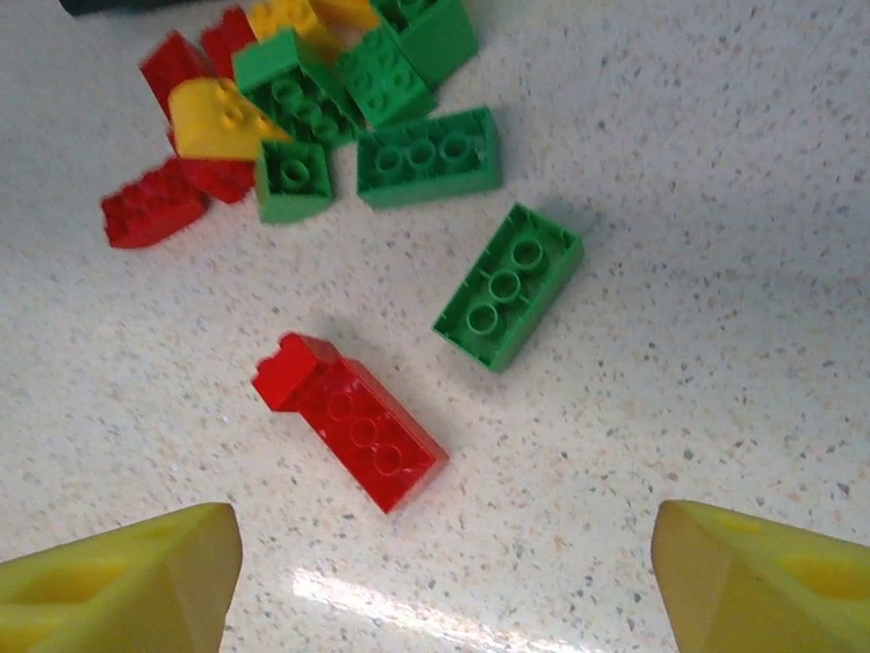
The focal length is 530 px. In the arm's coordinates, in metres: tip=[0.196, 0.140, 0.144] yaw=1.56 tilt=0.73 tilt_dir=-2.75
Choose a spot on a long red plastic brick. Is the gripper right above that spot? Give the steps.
Long red plastic brick: at (356, 425)
Where the gripper would land: (553, 479)
Gap right in the picture ≈ -0.079 m
Gap up in the picture ≈ 0.022 m
Picture right, in the arm's axes = (cos(yaw), sin(yaw)) = (cos(1.56), sin(1.56)) = (0.011, 1.000)
Picture up, in the arm's axes = (-sin(yaw), cos(yaw)) = (-1.000, 0.011)
Move = gap right × picture right + gap up × picture up = -0.079 × (0.011, 1.000) + 0.022 × (-1.000, 0.011) = (-0.023, -0.079) m
Target = tip + move = (0.196, 0.140) + (-0.023, -0.079) = (0.173, 0.061) m
Length of the move = √((-0.023)² + (-0.079)²) = 0.082 m
Lined up (within 0.02 m)? 0.082 ≥ 0.02, so no
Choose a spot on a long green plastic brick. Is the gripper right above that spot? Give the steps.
Long green plastic brick: at (509, 286)
Where the gripper would land: (553, 479)
Gap right in the picture ≈ -0.013 m
Gap up in the picture ≈ 0.080 m
Picture right, in the arm's axes = (cos(yaw), sin(yaw)) = (cos(1.56), sin(1.56)) = (0.011, 1.000)
Picture up, in the arm's axes = (-sin(yaw), cos(yaw)) = (-1.000, 0.011)
Move = gap right × picture right + gap up × picture up = -0.013 × (0.011, 1.000) + 0.080 × (-1.000, 0.011) = (-0.080, -0.012) m
Target = tip + move = (0.196, 0.140) + (-0.080, -0.012) = (0.116, 0.128) m
Length of the move = √((-0.080)² + (-0.012)²) = 0.081 m
Lined up (within 0.02 m)? 0.081 ≥ 0.02, so no
